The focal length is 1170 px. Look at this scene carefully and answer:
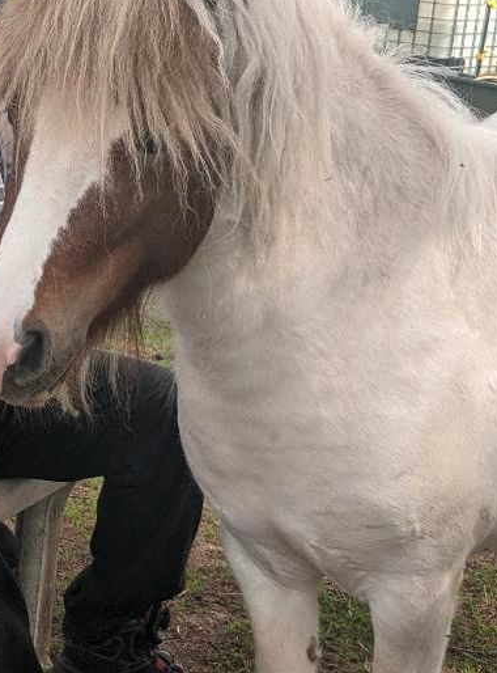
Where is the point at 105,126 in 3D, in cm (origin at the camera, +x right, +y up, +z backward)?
(-18, 27, -148)

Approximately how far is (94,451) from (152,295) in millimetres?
713

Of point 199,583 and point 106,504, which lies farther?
point 199,583

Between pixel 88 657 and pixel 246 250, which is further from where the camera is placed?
pixel 88 657

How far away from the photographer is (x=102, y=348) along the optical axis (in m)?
1.89

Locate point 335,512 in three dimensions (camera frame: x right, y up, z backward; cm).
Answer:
(14, -29, -193)

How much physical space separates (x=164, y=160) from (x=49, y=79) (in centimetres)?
18

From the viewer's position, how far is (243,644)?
3.18 m

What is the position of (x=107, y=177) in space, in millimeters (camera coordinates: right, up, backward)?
(-180, 203, -1491)

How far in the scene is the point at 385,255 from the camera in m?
1.87

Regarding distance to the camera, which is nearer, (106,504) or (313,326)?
(313,326)

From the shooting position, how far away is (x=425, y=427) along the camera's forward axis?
75.1 inches

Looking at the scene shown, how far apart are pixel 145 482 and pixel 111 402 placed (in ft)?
0.62

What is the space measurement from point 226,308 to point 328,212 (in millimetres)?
216

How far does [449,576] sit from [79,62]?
1.11 metres

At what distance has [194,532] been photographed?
2.64 metres

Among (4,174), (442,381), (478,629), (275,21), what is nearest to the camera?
(275,21)

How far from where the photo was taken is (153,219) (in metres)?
1.57

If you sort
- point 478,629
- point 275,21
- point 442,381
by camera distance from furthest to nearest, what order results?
point 478,629 > point 442,381 > point 275,21

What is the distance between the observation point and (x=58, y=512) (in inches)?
108

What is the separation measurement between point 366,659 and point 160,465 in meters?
0.94

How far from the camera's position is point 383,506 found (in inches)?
75.5

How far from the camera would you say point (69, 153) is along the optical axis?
1482 millimetres
